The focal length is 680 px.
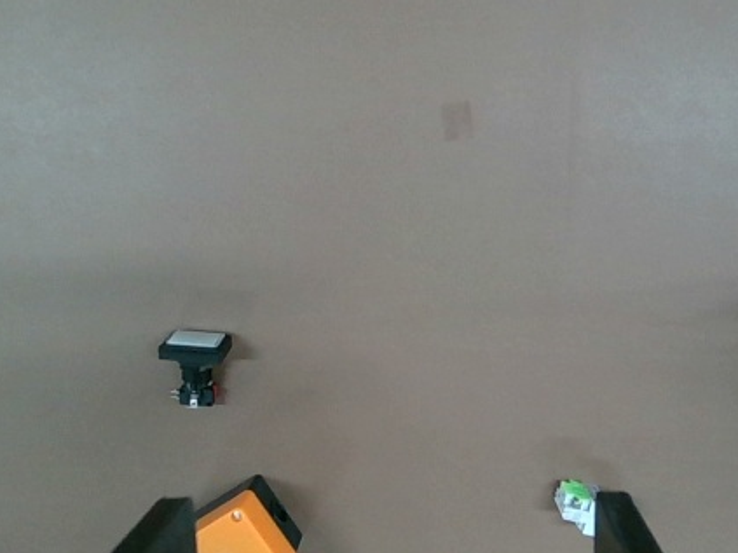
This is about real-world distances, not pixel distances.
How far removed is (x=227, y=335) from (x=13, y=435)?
20.8cm

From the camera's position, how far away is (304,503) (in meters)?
0.605

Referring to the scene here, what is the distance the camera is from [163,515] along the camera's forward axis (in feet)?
0.480

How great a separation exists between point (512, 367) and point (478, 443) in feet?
0.242

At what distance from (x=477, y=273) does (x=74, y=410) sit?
0.364 metres

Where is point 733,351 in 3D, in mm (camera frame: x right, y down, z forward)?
(313, 65, 551)

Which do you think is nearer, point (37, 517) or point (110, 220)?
point (110, 220)

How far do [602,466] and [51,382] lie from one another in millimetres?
479

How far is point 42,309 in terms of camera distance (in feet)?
1.958

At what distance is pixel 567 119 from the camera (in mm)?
533

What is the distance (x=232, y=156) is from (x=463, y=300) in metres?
0.223

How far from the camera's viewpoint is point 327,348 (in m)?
0.581

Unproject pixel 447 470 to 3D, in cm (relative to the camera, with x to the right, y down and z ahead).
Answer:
(6.9, 16.8, 58.9)

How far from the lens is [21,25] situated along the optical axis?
56.0 cm

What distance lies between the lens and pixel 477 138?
54.2cm

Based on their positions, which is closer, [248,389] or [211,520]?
[211,520]

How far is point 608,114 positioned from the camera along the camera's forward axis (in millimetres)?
529

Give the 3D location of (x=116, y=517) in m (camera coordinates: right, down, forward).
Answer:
(-0.219, 0.210, 0.621)

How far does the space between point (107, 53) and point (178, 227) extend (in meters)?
0.149

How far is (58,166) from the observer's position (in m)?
0.576

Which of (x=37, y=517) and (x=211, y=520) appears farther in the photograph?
(x=37, y=517)
